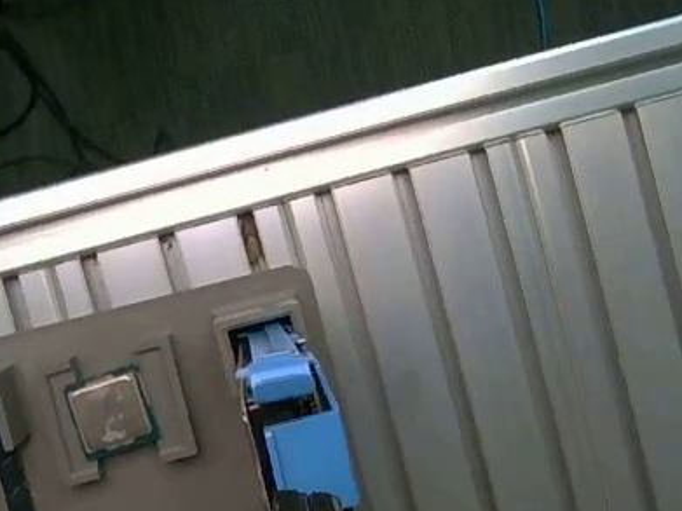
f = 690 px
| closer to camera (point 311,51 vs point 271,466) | Point 271,466 |
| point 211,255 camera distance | 33.5 centimeters |
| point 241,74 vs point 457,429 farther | Point 241,74 |
